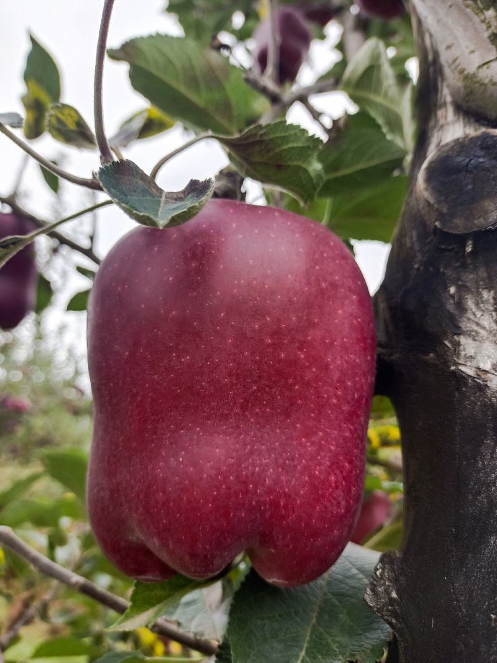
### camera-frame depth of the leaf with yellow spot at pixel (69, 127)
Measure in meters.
0.280

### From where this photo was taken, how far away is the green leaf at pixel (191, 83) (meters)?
0.311

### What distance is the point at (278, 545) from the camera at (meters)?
0.225

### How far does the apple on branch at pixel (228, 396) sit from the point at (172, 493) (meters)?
0.026

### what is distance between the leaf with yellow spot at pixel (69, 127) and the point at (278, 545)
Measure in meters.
0.137

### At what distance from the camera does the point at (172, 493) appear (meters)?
0.222

